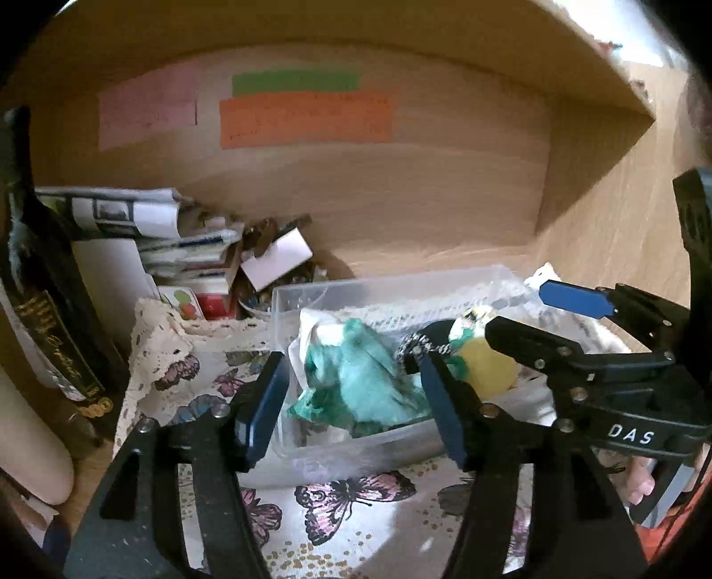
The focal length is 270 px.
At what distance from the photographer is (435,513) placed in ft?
0.437

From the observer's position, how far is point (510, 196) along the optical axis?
39.5 cm

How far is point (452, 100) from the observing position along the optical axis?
292 mm

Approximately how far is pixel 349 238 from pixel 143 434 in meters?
0.334

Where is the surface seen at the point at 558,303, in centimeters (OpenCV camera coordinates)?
(14.3, 1.1, 15.5)

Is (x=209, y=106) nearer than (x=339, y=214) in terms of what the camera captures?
Yes

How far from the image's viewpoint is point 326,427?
19.3 centimetres

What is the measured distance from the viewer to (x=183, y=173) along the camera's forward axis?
0.259 meters

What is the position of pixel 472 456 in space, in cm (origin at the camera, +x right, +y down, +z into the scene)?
(3.3, 4.7, 6.1)

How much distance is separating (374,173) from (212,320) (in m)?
0.257

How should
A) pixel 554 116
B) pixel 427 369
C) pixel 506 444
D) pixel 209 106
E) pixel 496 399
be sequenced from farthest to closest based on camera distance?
pixel 554 116, pixel 209 106, pixel 496 399, pixel 427 369, pixel 506 444

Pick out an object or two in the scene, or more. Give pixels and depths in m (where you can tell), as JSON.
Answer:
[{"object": "clear plastic bin", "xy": [337, 446]}, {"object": "green knitted cloth", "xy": [356, 383], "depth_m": 0.158}, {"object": "dark wine bottle", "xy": [39, 285]}, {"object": "butterfly cloth", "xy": [346, 499], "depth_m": 0.142}, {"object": "yellow felt ball", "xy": [485, 365], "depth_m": 0.170}]

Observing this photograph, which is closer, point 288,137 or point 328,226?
point 288,137

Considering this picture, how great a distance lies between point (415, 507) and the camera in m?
0.139

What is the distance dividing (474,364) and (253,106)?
334 millimetres

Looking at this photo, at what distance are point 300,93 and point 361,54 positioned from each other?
9.0 cm

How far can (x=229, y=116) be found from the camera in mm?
243

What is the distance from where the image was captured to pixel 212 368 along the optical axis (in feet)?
0.774
